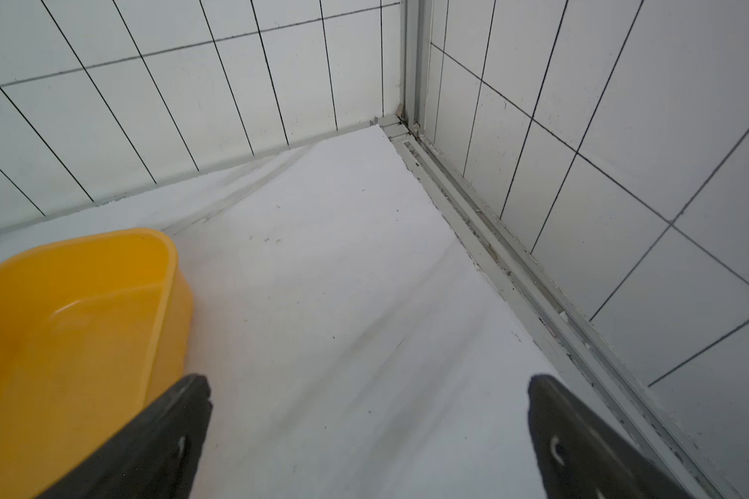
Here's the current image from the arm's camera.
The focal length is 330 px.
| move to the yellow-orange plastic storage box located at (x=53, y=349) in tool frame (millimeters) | 271 left / 143 down / 136 forward |
